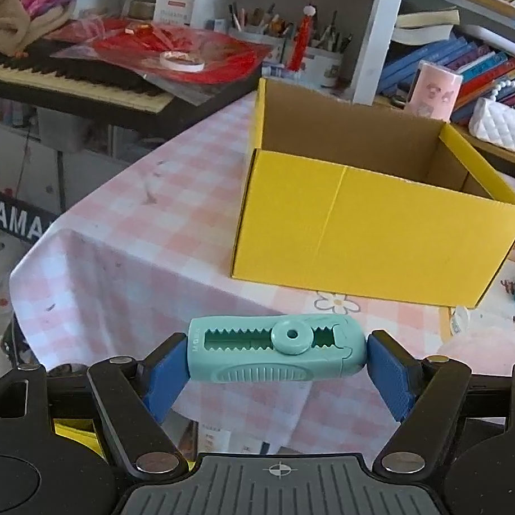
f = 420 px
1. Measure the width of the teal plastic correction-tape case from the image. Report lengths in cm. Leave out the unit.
2.1
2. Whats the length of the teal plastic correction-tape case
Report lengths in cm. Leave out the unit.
5.7
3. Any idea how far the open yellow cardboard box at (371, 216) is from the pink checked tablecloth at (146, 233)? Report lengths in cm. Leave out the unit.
19.8
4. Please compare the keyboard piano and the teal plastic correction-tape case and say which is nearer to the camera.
teal plastic correction-tape case
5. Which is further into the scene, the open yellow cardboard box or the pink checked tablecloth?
pink checked tablecloth
